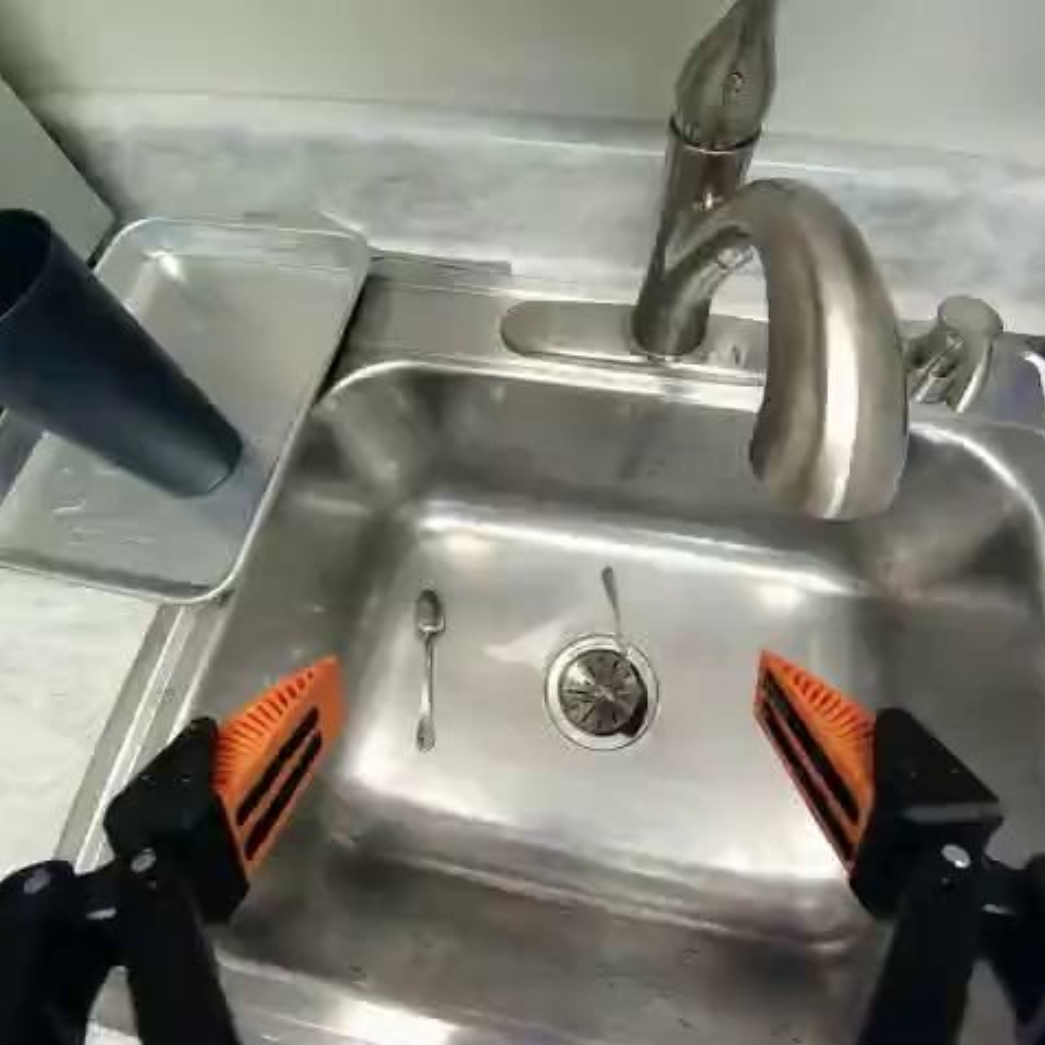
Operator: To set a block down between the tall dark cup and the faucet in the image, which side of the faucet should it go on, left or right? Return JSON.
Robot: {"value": "left"}
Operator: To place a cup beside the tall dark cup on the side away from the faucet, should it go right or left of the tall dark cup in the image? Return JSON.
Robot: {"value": "left"}
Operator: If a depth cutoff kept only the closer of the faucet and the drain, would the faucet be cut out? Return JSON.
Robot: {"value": "no"}
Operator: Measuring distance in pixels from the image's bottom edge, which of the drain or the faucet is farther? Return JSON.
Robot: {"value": "the faucet"}
